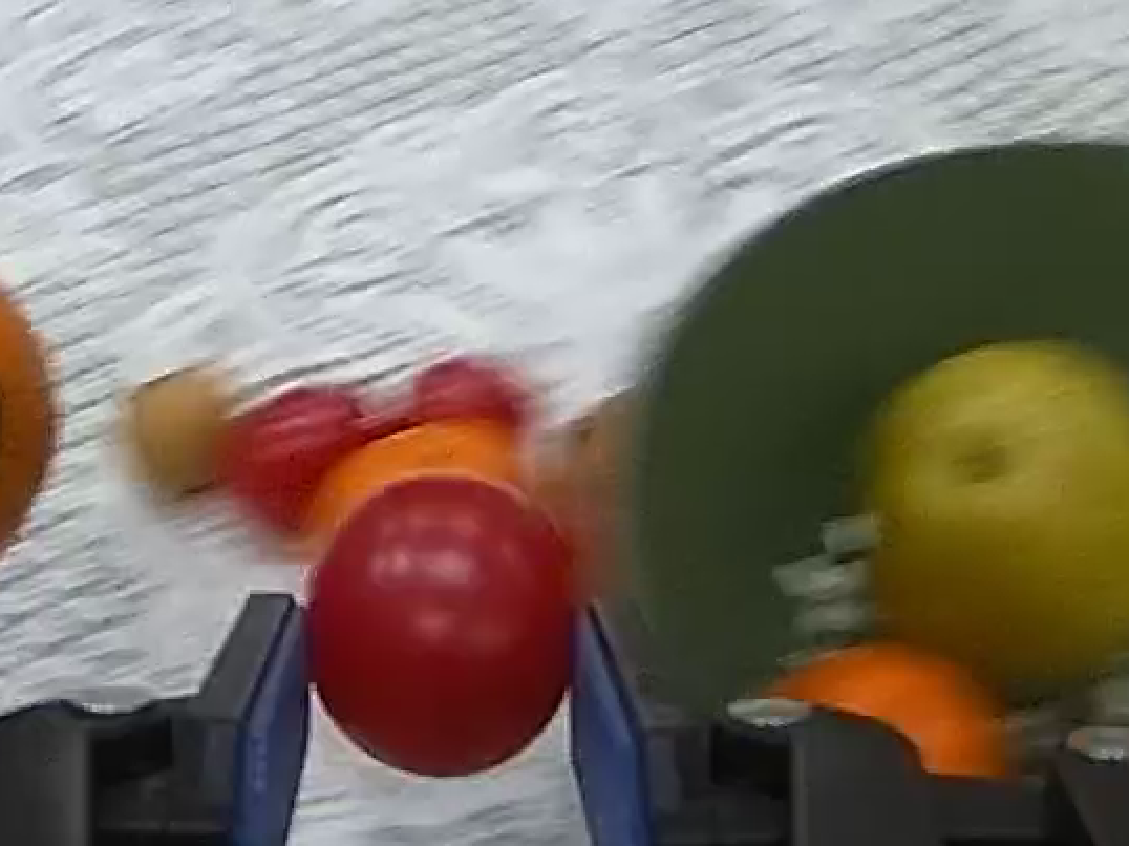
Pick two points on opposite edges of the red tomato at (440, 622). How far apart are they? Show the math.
Physical size ~ 2.8 cm
Endpoints: (440, 475), (440, 773)
Size in pixels = 773 - 475 = 298 px
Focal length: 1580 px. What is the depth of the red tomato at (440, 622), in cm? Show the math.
Distance from the camera = focal length * physical size / size in pixels = 1580 * 2.8 / 298 = 14.8 cm
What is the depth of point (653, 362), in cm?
24.7
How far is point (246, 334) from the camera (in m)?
0.38
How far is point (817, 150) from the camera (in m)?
0.43
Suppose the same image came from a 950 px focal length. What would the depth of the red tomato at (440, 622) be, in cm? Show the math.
Distance from the camera = focal length * physical size / size in pixels = 950 * 2.8 / 298 = 8.9 cm
